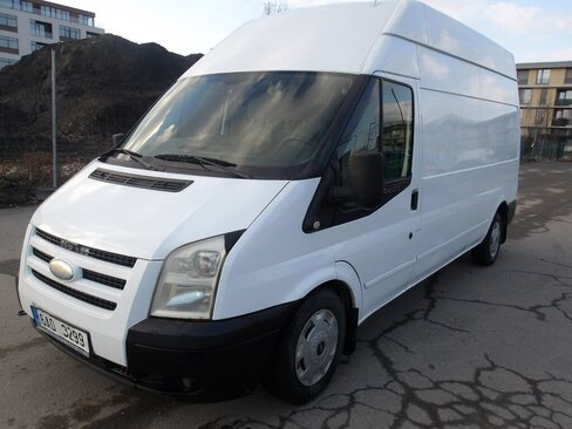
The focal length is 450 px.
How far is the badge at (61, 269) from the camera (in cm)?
216.3
